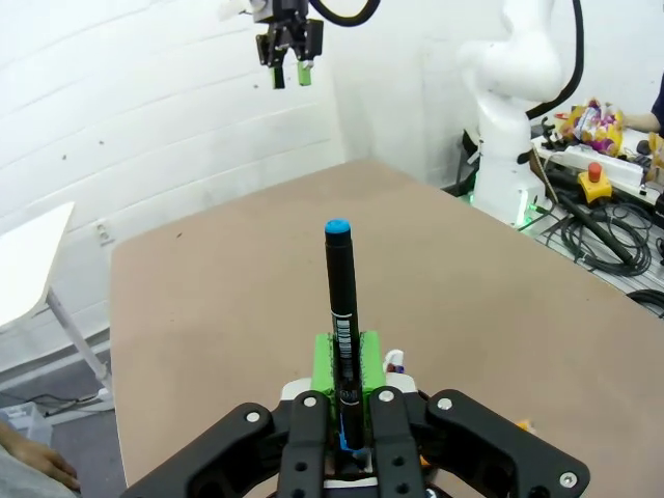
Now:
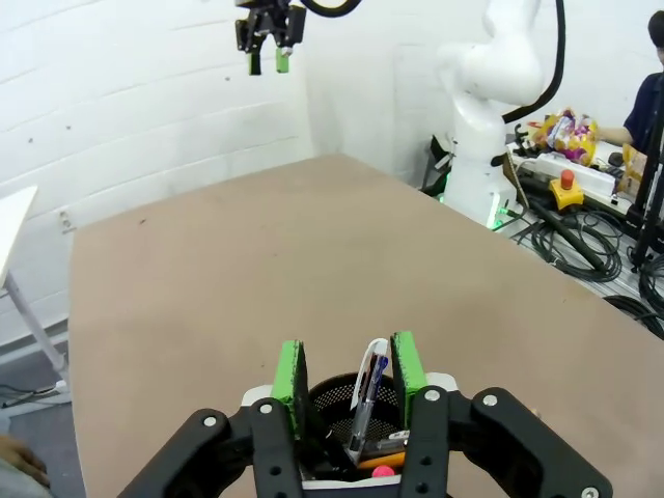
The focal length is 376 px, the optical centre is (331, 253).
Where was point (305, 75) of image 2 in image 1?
[333, 79]
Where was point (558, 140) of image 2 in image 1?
[585, 132]
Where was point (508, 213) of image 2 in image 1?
[537, 209]
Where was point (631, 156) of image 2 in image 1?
[657, 144]
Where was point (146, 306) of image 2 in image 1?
[186, 317]
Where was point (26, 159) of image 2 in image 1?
[61, 175]
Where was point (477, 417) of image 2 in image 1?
on the gripper
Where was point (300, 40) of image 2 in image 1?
[320, 53]
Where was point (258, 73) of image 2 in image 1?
[282, 86]
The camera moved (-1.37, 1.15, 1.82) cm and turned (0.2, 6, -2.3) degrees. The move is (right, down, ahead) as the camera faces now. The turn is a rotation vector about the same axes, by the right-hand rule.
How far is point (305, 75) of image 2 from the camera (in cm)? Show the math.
Match in image 1: (333, 79)
Lens distortion: too large to triangulate
Depth ≈ 161.1 cm
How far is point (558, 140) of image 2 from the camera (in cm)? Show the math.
Match in image 1: (585, 132)
Lens distortion: too large to triangulate
Depth ≈ 93.1 cm
